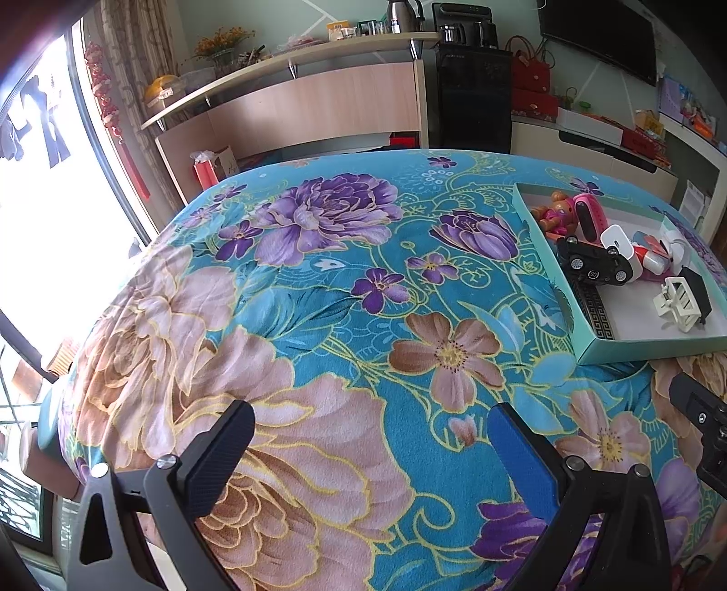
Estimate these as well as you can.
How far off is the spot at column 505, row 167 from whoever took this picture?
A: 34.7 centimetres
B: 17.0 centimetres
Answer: A
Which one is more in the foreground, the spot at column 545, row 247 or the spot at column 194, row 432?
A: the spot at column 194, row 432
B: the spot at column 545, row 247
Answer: A
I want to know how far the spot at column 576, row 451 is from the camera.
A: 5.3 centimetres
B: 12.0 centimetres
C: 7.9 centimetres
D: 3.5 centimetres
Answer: B
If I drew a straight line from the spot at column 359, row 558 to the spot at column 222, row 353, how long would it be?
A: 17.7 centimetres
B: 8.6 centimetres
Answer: A
